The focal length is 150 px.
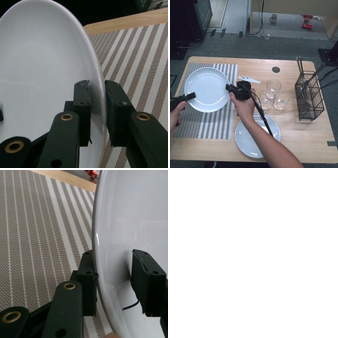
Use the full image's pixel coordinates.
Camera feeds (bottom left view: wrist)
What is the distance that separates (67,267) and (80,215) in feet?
0.446

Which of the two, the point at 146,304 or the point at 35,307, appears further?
the point at 35,307

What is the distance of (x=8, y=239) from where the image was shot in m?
0.204

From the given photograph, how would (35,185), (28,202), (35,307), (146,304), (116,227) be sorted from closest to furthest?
1. (146,304)
2. (116,227)
3. (35,307)
4. (28,202)
5. (35,185)

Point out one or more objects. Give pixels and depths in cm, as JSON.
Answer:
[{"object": "plate", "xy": [148, 215], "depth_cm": 14.7}, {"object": "placemat", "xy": [5, 233], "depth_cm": 20.8}]

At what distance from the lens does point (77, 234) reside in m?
0.274

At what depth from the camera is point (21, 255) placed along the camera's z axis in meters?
0.200

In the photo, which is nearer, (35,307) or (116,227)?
(116,227)

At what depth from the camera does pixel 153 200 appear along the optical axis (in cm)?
14.9

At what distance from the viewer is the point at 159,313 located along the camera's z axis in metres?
0.074

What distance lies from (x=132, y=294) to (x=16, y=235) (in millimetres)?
172

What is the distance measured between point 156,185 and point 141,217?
4.6cm

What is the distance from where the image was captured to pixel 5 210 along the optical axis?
231 mm

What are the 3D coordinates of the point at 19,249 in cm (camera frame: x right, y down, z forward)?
(-8.1, -0.6, 20.3)

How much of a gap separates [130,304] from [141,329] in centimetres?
2.3

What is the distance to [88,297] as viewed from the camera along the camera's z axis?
0.077 meters

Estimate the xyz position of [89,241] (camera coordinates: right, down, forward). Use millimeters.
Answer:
(12, -24, 279)

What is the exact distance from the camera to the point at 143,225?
140 mm
